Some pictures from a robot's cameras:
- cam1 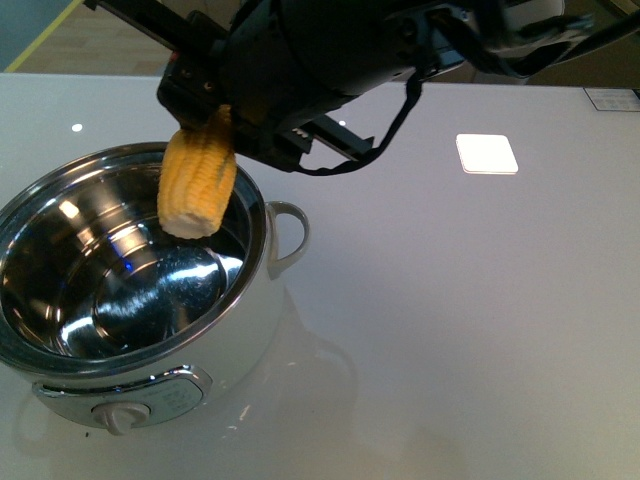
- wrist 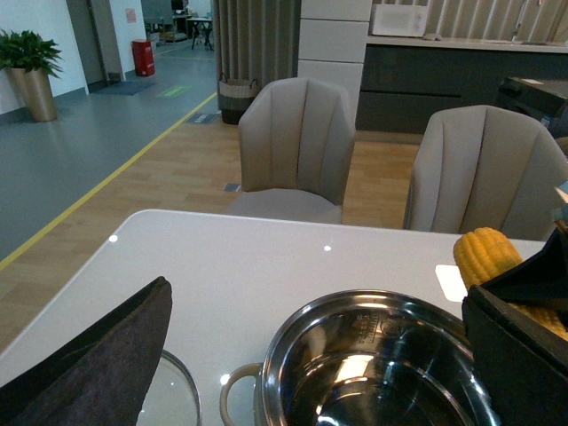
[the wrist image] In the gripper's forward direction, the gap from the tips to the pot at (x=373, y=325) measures 0.207 m.
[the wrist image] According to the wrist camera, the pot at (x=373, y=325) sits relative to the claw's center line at 0.234 m down.
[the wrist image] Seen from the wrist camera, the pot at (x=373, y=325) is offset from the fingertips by 0.093 m to the right.
